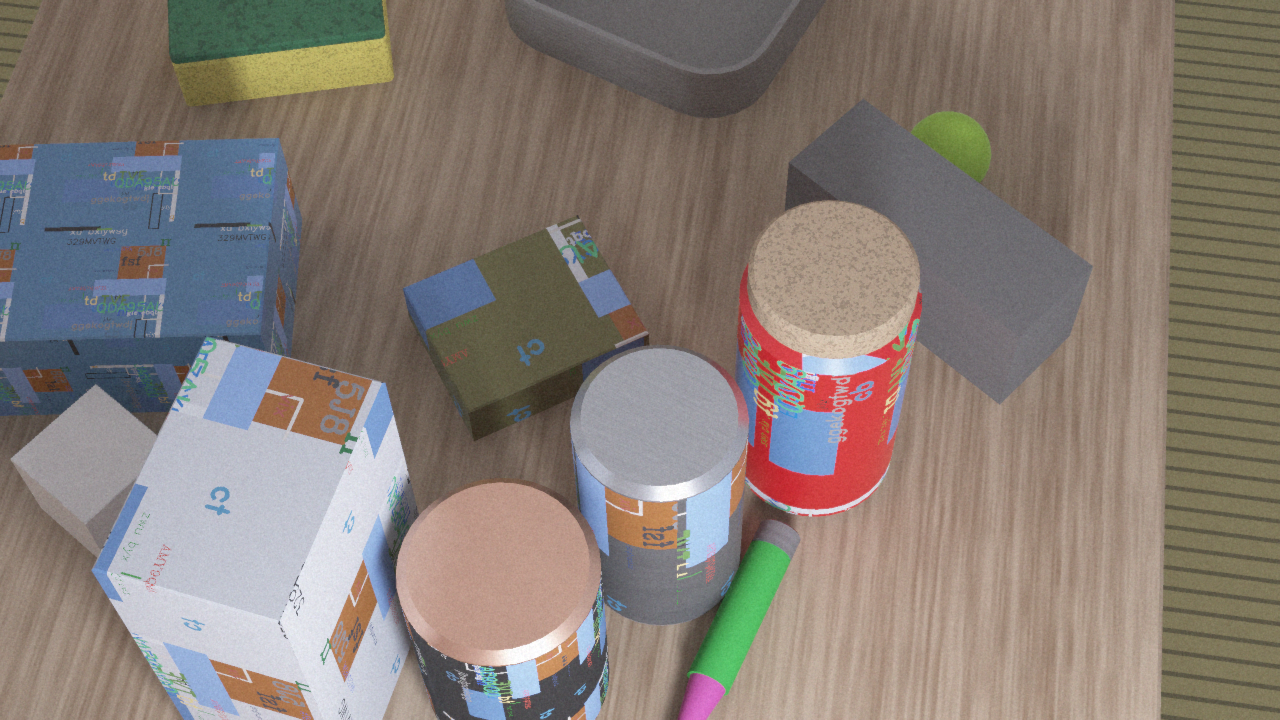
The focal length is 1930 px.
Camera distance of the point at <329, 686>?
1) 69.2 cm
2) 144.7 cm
1)
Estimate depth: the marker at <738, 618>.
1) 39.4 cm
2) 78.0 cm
2)
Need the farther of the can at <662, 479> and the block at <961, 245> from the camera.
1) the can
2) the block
2)
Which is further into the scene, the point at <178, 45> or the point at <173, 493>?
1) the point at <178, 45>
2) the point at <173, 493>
1)
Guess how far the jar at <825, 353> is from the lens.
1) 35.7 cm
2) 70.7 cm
2)
